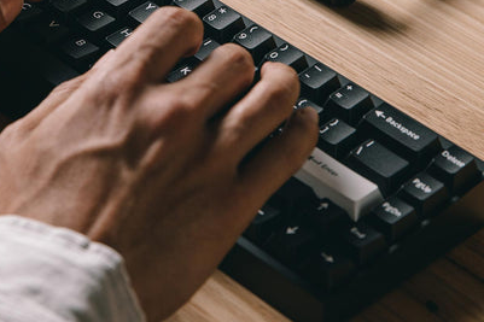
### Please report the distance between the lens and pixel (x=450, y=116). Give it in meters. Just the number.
0.706

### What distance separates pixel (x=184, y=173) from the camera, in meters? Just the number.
0.609

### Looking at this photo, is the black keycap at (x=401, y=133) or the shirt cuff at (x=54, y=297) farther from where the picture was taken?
black keycap

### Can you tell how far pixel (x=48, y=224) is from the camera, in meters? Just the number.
0.591

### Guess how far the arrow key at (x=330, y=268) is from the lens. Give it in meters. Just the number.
0.597

